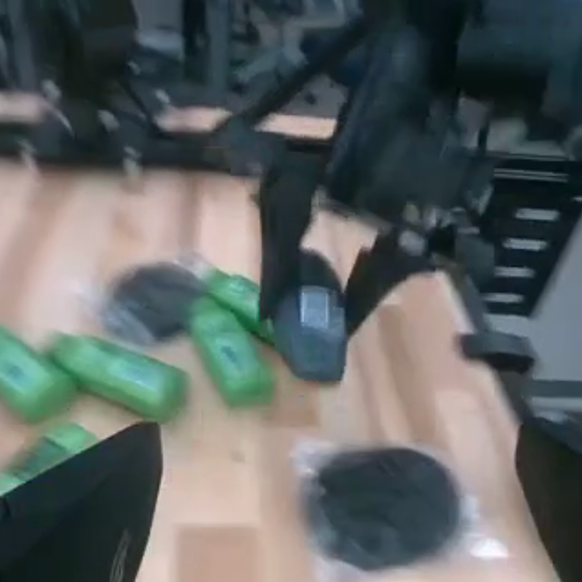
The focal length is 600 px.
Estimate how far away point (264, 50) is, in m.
3.092
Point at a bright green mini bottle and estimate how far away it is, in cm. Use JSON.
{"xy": [229, 354], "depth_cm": 41.3}
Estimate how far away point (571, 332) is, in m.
2.033
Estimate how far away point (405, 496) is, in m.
0.356
